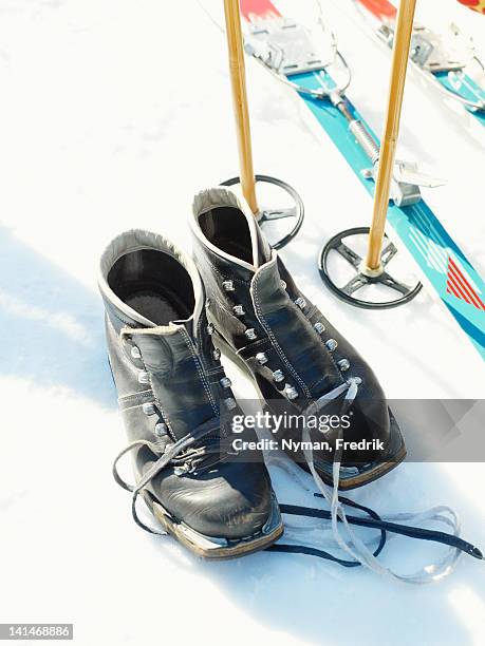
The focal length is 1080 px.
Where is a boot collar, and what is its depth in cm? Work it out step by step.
Pixel: (156, 245)
Edges: (113, 240), (196, 334)
Span in pixels = √((196 - 113)² + (334 - 240)²) = 125 px
Physical span ≈ 10.9 cm
Distance = focal length × physical span / span in pixels = 1080 × 10.9 / 125 = 94.2 cm
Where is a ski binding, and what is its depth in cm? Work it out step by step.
Pixel: (283, 46)
Edges: (250, 31), (324, 67)
Span in pixels = √((324 - 250)² + (67 - 31)²) = 82 px
Physical span ≈ 10.0 cm
Distance = focal length × physical span / span in pixels = 1080 × 10.0 / 82 = 131.7 cm
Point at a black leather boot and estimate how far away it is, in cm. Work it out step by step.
Pixel: (179, 404)
Edges: (125, 233), (226, 556)
Span in pixels = √((226 - 125)² + (556 - 233)²) = 338 px
Physical span ≈ 28.4 cm
Distance = focal length × physical span / span in pixels = 1080 × 28.4 / 338 = 90.7 cm
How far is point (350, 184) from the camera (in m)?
1.21
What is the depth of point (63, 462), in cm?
97.4
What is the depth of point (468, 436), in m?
0.97
